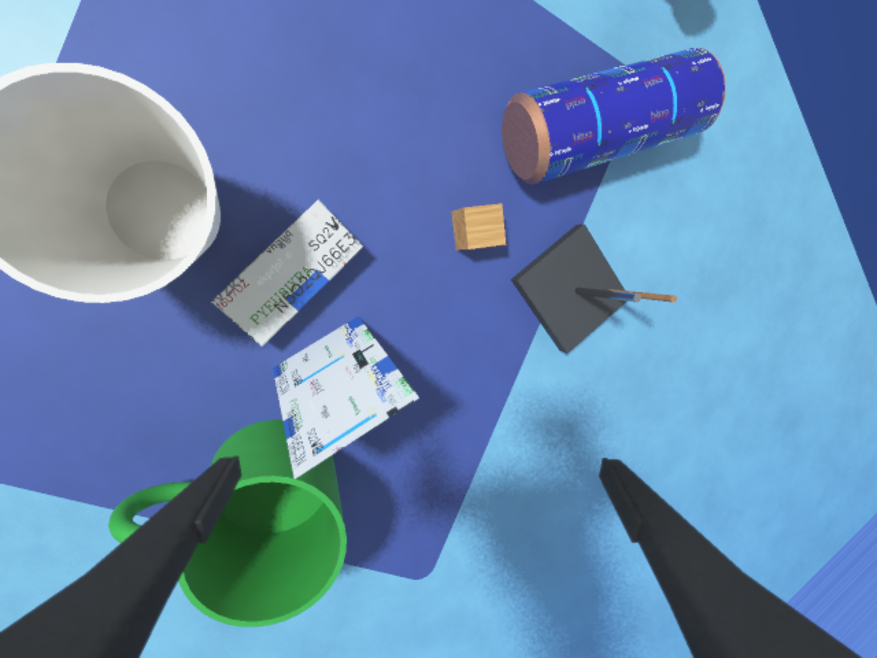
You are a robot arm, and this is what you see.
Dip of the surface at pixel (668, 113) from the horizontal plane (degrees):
22
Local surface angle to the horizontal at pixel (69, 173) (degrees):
82
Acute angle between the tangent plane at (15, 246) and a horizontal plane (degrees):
82
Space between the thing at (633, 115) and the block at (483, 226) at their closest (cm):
2
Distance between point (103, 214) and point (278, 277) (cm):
9
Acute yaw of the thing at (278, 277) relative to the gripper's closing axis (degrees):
45
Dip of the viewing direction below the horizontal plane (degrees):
72
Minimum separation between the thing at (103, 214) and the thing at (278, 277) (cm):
2
